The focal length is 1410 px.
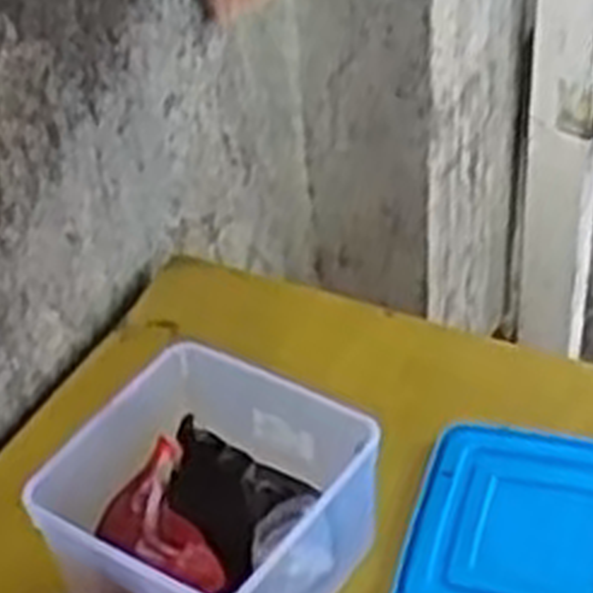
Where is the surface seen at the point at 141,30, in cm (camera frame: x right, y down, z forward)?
(-9.9, -16.9, 89.7)

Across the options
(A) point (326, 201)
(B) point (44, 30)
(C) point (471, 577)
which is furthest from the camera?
(A) point (326, 201)

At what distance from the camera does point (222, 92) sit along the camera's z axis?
1.022 metres

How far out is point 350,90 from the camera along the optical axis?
111.0 cm

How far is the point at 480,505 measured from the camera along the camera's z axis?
0.761 meters

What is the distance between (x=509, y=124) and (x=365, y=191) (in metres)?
0.180

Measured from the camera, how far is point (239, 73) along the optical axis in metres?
1.032

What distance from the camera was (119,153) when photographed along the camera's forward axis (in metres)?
0.917

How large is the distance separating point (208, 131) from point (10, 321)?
240mm

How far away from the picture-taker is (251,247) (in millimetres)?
1123

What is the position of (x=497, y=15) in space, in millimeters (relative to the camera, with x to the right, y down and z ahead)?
(167, -234, 1188)

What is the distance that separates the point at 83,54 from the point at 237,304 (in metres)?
0.191

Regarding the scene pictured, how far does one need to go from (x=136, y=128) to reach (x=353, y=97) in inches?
9.56

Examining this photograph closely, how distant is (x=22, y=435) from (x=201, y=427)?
13.5 cm

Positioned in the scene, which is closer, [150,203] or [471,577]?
[471,577]

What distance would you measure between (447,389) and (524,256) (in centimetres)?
55.9

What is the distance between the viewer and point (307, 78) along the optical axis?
1.108m

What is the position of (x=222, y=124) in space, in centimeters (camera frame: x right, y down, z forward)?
(-5.4, -12.6, 103.2)

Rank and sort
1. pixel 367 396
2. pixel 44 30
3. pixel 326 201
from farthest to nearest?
pixel 326 201 → pixel 367 396 → pixel 44 30

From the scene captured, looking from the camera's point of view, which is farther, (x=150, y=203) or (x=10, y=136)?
(x=150, y=203)

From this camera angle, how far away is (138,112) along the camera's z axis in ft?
3.031

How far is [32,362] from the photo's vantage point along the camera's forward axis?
882 mm

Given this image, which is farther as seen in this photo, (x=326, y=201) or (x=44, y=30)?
(x=326, y=201)
